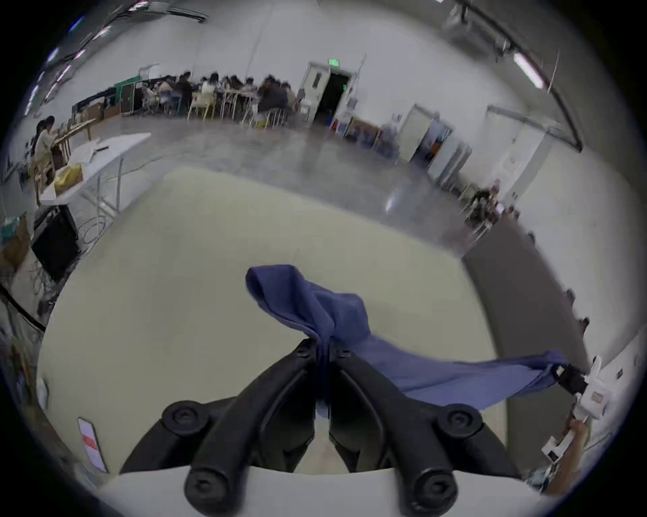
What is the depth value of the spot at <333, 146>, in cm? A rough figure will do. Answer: 397
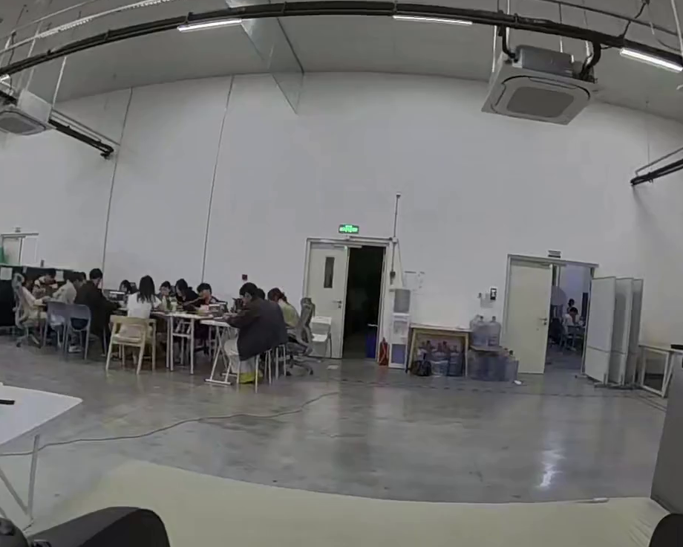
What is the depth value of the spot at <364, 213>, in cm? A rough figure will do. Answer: 745
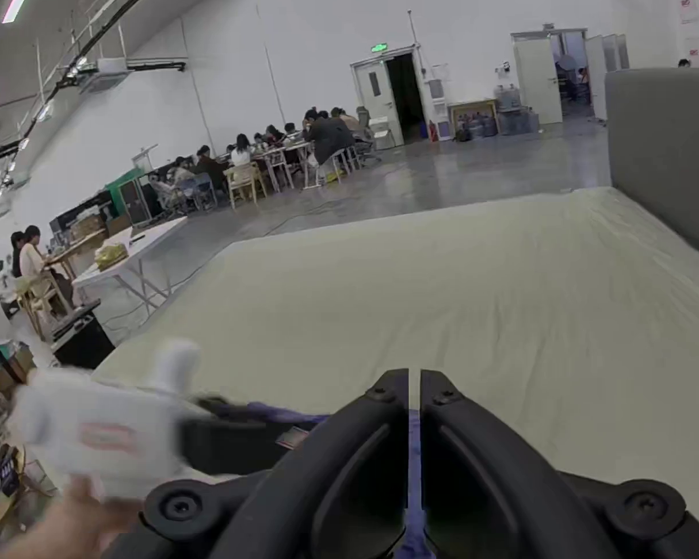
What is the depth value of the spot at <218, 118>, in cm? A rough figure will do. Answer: 765
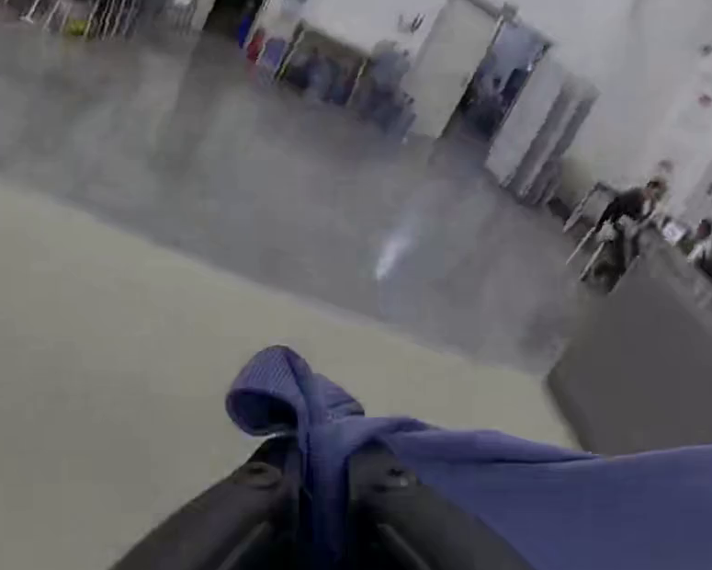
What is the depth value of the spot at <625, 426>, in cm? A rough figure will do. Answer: 119
